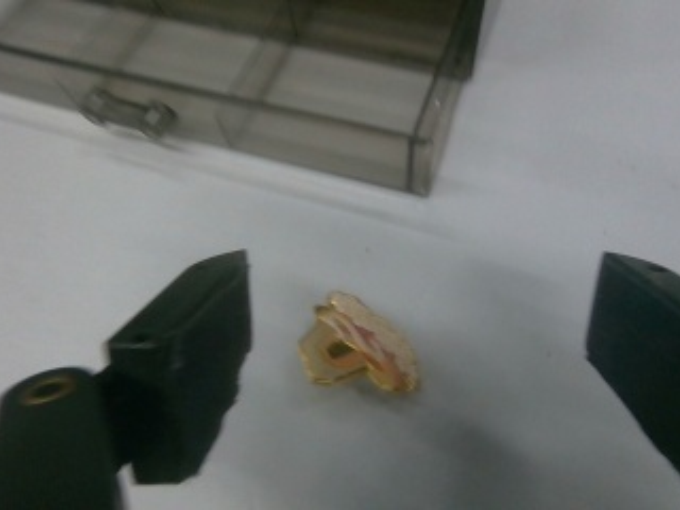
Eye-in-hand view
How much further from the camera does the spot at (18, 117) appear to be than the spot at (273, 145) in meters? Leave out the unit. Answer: 0.04
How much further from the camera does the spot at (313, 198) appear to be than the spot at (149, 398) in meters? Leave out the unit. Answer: 0.10
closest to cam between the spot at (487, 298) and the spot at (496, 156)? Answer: spot at (487, 298)
